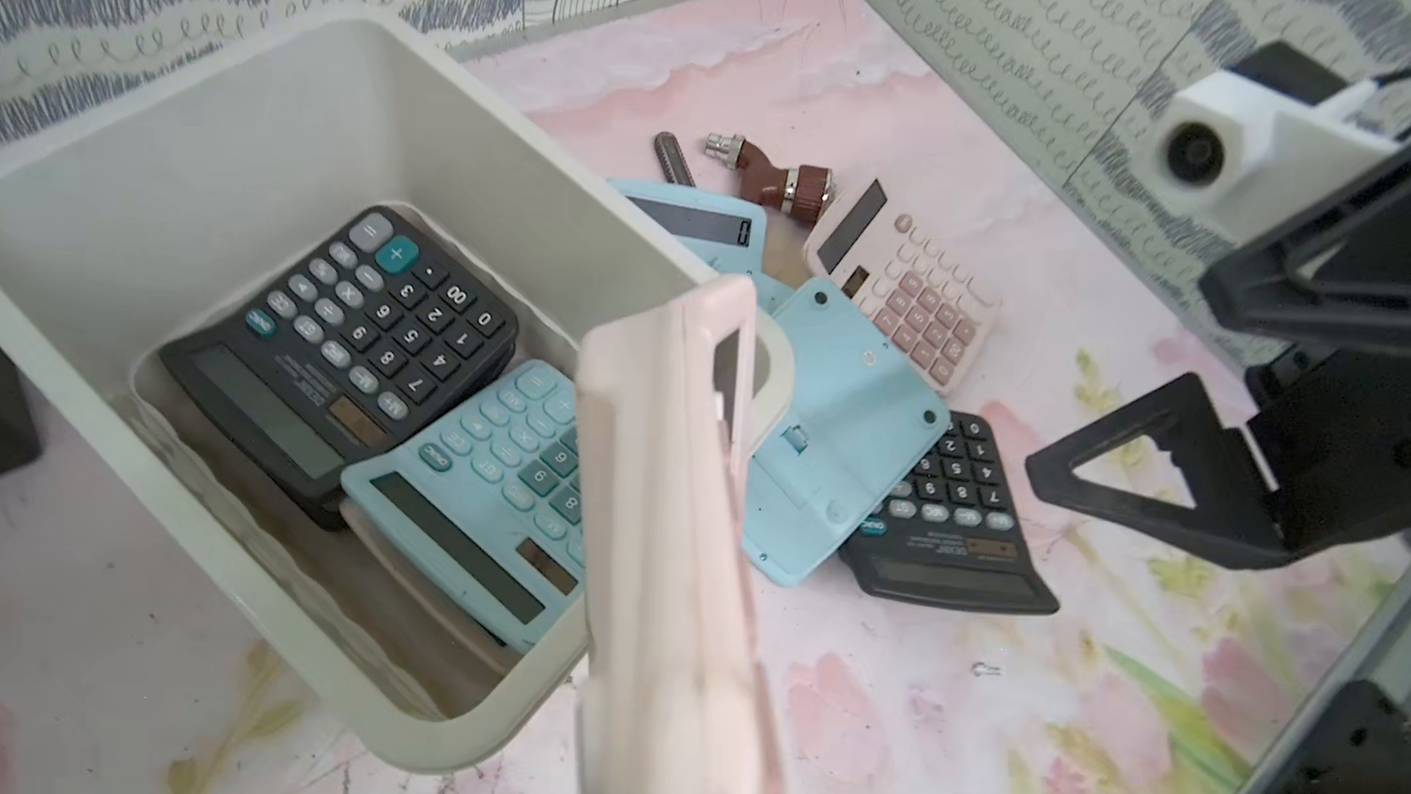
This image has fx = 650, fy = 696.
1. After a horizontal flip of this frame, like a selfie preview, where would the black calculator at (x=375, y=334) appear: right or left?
right
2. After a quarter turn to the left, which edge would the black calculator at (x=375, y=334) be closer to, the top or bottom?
bottom
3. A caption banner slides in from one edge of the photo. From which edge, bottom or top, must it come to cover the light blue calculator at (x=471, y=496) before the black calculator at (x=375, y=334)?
bottom
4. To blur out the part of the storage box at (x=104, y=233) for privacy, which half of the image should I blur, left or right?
left
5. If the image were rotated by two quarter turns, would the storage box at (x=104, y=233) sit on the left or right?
right
